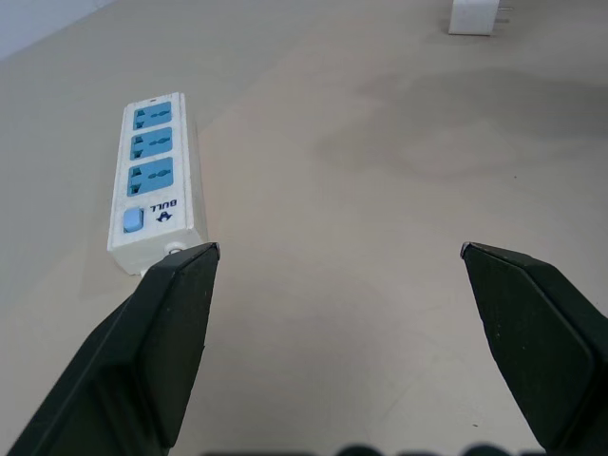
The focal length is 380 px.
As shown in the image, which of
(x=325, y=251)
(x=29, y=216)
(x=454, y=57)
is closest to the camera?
(x=325, y=251)

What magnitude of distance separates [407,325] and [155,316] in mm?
175

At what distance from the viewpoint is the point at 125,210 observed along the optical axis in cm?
23.6

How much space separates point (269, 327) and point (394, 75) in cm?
28.2

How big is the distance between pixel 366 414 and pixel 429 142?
215 millimetres

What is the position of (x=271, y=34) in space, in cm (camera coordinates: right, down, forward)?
(-4.1, -24.2, 46.2)

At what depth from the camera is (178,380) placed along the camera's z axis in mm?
72

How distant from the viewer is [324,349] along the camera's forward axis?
209mm

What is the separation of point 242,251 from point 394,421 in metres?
0.140

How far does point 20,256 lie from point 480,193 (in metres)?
0.341

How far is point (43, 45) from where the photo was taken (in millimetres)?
532

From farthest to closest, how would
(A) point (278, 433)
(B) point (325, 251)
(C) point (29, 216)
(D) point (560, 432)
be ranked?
1. (C) point (29, 216)
2. (B) point (325, 251)
3. (A) point (278, 433)
4. (D) point (560, 432)

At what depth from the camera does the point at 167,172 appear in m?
0.260

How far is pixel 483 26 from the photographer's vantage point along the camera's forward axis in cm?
39.0

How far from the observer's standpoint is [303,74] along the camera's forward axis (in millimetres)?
393

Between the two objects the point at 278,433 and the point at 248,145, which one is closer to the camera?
the point at 278,433

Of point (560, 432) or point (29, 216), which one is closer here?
point (560, 432)

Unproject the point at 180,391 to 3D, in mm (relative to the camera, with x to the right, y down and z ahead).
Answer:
(-24, 32, 74)

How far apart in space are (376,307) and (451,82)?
24.9 centimetres

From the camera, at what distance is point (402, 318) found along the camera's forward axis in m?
0.216

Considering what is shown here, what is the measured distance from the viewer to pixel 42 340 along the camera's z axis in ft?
0.755

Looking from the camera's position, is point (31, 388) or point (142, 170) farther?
point (142, 170)

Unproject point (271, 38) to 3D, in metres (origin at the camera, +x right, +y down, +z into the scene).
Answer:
(-0.040, -0.234, 0.456)
